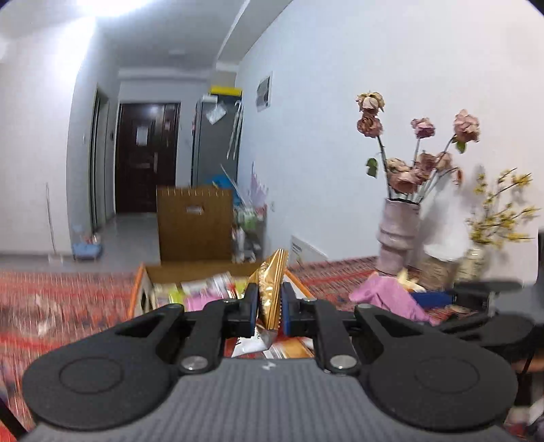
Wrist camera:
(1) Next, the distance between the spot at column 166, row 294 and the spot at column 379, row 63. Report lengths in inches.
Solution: 45.8
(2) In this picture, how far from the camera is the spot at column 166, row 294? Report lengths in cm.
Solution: 49.6
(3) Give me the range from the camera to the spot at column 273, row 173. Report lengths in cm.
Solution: 205.1
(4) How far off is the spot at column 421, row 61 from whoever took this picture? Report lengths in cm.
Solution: 65.2
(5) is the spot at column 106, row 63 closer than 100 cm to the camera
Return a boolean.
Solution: False
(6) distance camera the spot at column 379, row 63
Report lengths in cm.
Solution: 86.8
